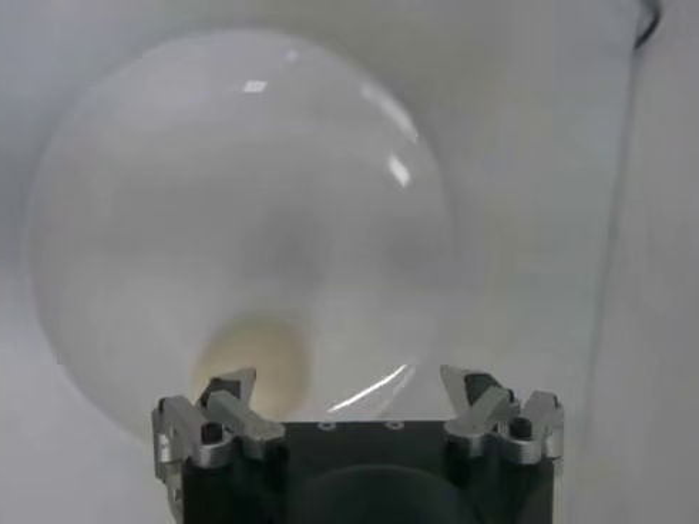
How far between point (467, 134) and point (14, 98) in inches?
13.76

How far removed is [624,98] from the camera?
0.483 metres

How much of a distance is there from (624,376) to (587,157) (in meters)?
0.216

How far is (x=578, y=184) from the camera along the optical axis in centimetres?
46.8

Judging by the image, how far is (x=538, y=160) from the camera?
450mm

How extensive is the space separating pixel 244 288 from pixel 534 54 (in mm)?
341

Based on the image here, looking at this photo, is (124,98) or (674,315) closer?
(124,98)

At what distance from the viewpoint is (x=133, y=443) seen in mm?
334

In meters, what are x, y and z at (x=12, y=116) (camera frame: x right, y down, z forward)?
(-0.226, -0.098, 0.303)

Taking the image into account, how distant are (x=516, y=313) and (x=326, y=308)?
0.619ft

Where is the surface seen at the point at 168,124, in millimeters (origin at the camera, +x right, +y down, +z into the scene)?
(-129, -97, 328)

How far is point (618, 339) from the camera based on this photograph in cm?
47.5

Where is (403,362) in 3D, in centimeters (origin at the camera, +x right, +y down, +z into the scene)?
(4.6, 8.6, 40.5)

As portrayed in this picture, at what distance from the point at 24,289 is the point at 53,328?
3.3cm

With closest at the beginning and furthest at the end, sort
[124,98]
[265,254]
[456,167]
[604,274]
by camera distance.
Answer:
[124,98], [265,254], [456,167], [604,274]

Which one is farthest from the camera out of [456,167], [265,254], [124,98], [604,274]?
[604,274]

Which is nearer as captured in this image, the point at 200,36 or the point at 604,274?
the point at 200,36

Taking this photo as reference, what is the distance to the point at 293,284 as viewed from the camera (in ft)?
1.212

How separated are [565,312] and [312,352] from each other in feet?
0.856

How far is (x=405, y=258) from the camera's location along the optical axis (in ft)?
1.314

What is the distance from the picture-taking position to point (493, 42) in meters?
0.428

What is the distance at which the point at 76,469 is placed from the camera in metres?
0.321

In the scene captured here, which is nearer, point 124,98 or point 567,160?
point 124,98
